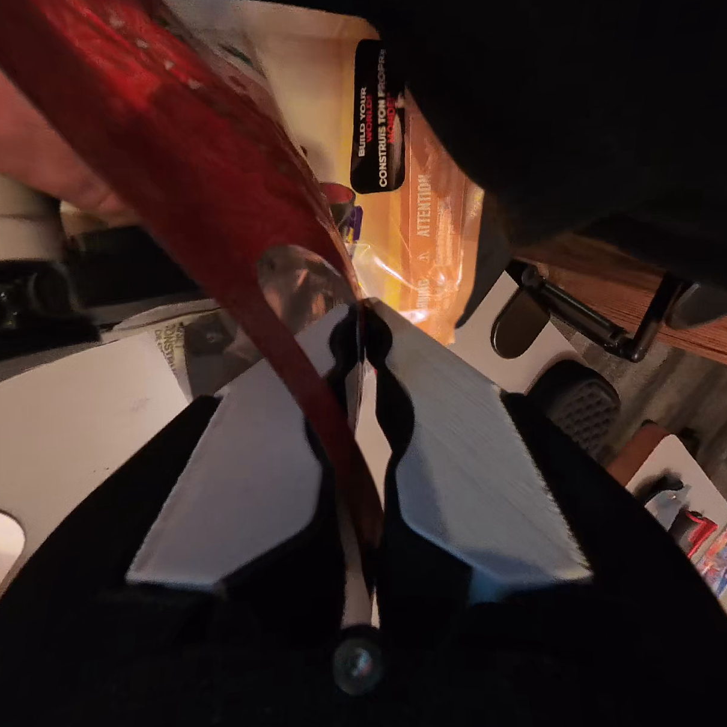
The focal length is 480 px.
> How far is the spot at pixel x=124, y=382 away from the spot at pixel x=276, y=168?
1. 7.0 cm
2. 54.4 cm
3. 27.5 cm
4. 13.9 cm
3. 27.5 cm
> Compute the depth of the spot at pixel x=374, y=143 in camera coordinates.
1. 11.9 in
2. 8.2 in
1. 11.9 in
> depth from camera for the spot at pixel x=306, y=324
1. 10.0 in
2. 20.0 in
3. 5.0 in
3. 5.0 in
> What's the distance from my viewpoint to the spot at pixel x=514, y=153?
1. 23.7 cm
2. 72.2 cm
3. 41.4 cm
1. 23.7 cm
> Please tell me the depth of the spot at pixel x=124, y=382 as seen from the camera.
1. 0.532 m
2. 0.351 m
2. 0.351 m
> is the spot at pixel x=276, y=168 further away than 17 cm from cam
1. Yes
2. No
2. No
